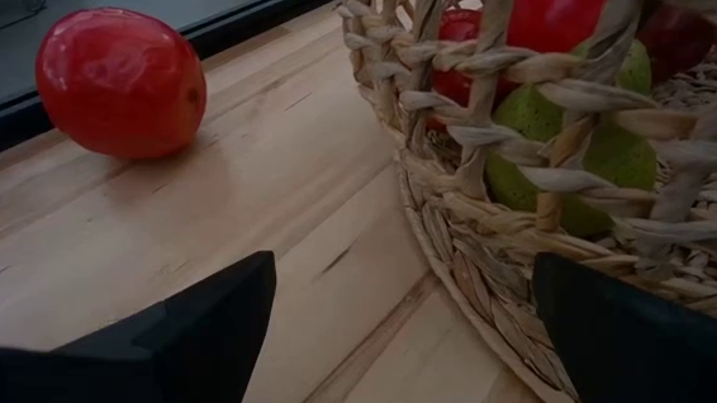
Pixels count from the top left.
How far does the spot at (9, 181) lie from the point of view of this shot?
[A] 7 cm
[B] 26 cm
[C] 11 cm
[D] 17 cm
[B] 26 cm
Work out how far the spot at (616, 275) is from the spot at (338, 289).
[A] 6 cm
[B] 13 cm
[B] 13 cm
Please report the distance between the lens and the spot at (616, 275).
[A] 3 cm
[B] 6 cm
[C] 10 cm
[C] 10 cm
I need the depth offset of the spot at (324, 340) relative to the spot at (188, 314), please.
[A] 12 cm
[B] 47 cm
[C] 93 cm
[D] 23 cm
[A] 12 cm
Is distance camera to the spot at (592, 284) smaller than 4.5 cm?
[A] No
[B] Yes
[A] No
